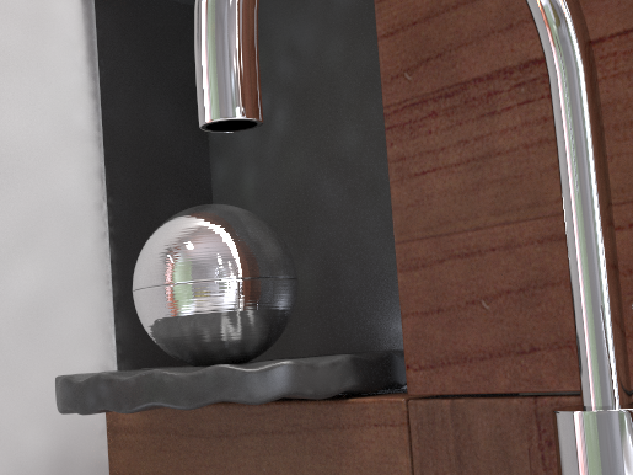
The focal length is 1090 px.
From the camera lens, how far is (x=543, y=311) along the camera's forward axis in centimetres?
50

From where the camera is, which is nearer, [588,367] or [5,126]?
[588,367]

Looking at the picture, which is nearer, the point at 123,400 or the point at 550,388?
the point at 550,388

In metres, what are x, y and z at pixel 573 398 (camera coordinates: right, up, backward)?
(0.12, -0.07, -0.49)

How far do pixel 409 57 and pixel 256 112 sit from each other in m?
0.27

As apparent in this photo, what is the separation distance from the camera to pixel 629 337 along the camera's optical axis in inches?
18.5

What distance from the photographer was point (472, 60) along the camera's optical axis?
54 cm

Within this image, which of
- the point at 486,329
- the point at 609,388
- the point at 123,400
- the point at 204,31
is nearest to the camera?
the point at 204,31

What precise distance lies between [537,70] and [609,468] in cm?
19

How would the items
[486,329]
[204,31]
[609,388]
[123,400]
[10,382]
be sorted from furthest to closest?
1. [10,382]
2. [123,400]
3. [486,329]
4. [609,388]
5. [204,31]

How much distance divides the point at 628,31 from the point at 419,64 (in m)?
0.12

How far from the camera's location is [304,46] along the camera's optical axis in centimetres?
81

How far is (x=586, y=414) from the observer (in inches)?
16.0

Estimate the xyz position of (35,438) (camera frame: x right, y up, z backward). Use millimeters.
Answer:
(-200, -142, -765)

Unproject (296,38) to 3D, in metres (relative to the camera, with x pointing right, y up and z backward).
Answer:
(-0.01, 0.15, -0.82)

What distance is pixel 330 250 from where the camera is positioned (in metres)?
0.79

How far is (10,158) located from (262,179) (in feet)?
0.63

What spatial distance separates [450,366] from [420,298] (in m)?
0.04

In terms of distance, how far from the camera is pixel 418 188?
0.56 meters

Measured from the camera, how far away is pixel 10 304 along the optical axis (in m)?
0.77

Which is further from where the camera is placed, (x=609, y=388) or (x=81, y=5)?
(x=81, y=5)

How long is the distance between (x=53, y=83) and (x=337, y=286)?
10.3 inches

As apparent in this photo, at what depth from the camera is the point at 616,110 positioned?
1.56 ft
